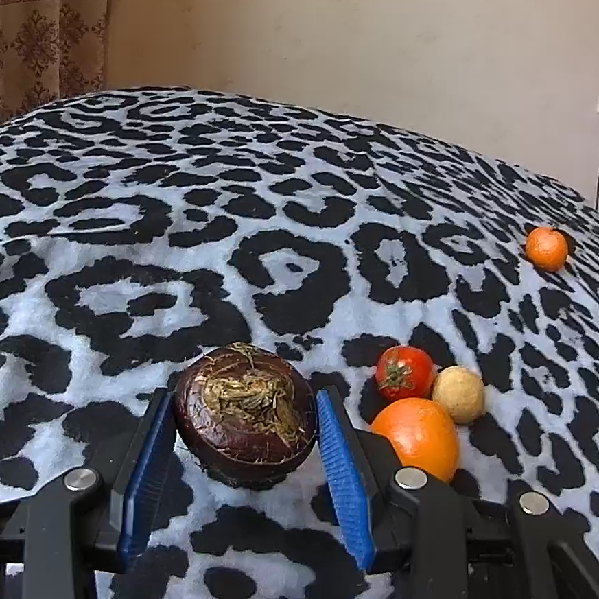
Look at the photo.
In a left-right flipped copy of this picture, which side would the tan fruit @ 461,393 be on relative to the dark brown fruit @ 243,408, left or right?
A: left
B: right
A: left

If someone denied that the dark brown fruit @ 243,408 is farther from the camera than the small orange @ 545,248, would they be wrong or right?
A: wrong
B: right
B: right

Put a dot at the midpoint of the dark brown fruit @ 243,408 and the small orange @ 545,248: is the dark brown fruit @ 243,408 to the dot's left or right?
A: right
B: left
B: left

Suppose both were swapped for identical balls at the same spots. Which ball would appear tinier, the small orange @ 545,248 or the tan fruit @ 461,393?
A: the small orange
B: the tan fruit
A: the small orange

